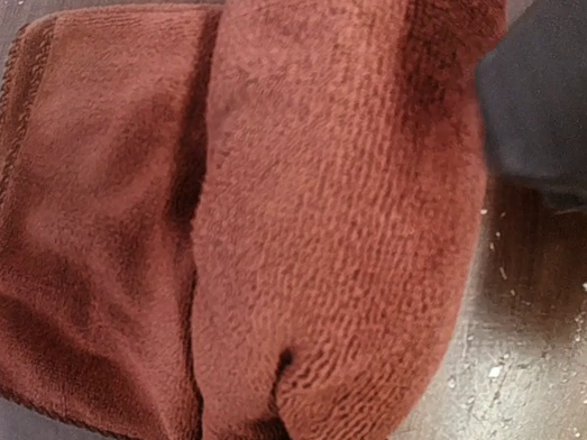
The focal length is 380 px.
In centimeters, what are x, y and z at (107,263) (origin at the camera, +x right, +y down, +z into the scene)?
(-5.8, 1.3, 10.7)

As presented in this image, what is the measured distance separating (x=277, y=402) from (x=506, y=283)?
8.0 cm

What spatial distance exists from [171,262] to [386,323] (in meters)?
0.066

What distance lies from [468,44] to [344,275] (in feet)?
0.183

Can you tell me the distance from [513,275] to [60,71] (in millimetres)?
171

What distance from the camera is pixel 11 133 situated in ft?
0.367

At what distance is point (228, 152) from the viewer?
8.0 centimetres

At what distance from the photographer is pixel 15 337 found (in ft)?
0.350

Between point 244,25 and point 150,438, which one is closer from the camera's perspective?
point 244,25

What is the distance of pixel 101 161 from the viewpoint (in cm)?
10.9

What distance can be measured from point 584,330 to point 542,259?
3.3 cm

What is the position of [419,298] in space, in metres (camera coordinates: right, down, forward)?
(0.024, 0.015, 0.069)

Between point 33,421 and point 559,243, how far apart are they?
0.218 m

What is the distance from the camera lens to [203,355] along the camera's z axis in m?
0.083

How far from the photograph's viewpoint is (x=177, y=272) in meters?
0.105

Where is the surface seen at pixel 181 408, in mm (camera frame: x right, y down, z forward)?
(-34, 54, 97)

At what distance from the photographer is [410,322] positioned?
6.9 centimetres

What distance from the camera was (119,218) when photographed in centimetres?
10.7

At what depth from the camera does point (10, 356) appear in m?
0.107

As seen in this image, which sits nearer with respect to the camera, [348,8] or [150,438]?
[348,8]

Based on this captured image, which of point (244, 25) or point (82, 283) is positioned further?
point (82, 283)
